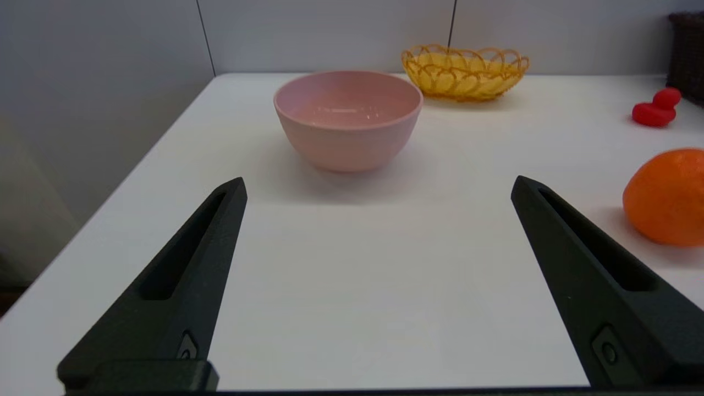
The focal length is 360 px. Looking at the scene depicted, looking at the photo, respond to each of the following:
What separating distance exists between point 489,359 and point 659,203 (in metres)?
0.187

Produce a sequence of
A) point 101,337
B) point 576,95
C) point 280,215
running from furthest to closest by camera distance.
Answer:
point 576,95 > point 280,215 > point 101,337

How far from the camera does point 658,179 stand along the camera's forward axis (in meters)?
0.275

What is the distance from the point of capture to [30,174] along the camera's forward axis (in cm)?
75.5

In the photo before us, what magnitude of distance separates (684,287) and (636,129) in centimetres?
27.8

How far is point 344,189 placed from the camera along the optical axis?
0.360m

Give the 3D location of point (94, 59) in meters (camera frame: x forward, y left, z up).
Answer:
(0.608, 0.455, 0.249)

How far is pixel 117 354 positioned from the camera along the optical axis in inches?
2.44

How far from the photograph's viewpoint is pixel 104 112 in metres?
0.667

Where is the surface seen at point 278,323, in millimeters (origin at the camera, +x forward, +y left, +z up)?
(242, 54, -83)

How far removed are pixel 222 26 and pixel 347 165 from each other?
408mm

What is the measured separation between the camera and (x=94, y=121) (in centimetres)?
68.0

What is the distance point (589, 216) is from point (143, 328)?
0.364m

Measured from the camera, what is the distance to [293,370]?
21.7cm

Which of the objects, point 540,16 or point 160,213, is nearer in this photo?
point 160,213

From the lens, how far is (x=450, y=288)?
26.4 cm

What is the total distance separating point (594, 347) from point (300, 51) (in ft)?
2.019

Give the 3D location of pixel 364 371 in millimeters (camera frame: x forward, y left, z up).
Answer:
(216, -5, -103)

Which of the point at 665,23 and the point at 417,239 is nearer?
the point at 417,239

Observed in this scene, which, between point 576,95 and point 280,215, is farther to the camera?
point 576,95

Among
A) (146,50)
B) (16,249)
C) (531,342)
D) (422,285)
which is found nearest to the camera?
(531,342)

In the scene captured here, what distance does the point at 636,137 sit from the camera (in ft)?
1.447
